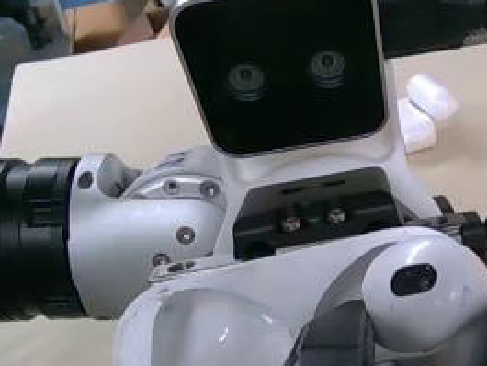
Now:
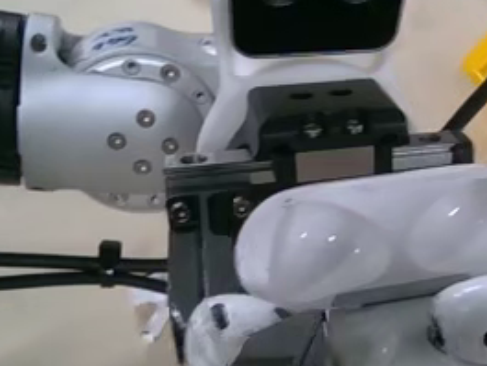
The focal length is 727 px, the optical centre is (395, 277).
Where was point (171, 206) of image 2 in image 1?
moved
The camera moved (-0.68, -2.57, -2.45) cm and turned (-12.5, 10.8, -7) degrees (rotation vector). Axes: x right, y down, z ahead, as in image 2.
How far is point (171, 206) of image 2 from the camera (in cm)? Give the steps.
Match in image 1: it moved, so can't triangulate
Estimated depth ≈ 16.5 cm
